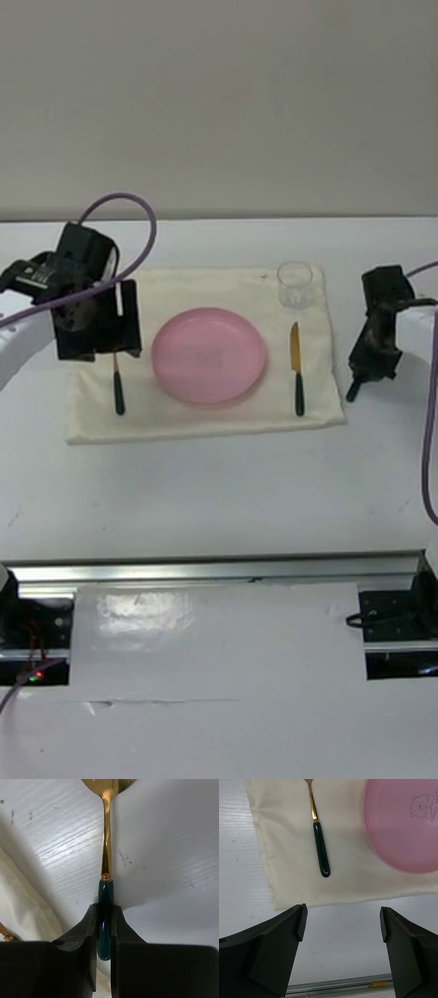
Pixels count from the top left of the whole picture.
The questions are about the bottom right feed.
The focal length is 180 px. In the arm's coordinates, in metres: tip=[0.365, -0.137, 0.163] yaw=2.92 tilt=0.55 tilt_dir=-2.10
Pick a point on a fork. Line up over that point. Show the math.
Fork: pixel (321, 854)
Going straight down, the gripper lands at: (329, 869)
Error right in the image ≈ -0.012 m
Error up in the image ≈ 0.024 m
Image right, in the arm's axes = (cos(yaw), sin(yaw)) = (cos(2.92), sin(2.92)) = (-0.976, 0.220)
Image up, in the arm's axes = (-sin(yaw), cos(yaw)) = (-0.220, -0.976)
Move = error right · image right + error up · image up = -0.012 · (-0.976, 0.220) + 0.024 · (-0.220, -0.976) = (0.006, -0.026) m
New position = tip + move = (0.365, -0.137) + (0.006, -0.026) = (0.371, -0.163) m
Distance to move = √(0.006² + (-0.026)²) = 0.027 m
Lined up before moving (within 0.02 m)? 0.027 ≥ 0.02, so no
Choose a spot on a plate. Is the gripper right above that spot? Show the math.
Plate: pixel (427, 820)
Going straight down, the gripper lands at: (329, 869)
Error right in the image ≈ 0.154 m
Error up in the image ≈ 0.074 m
Image right, in the arm's axes = (cos(yaw), sin(yaw)) = (cos(2.92), sin(2.92)) = (-0.976, 0.220)
Image up, in the arm's axes = (-sin(yaw), cos(yaw)) = (-0.220, -0.976)
Move = error right · image right + error up · image up = 0.154 · (-0.976, 0.220) + 0.074 · (-0.220, -0.976) = (-0.167, -0.038) m
New position = tip + move = (0.365, -0.137) + (-0.167, -0.038) = (0.198, -0.175) m
Distance to move = √((-0.167)² + (-0.038)²) = 0.171 m
Lined up (within 0.02 m)? 0.171 ≥ 0.02, so no
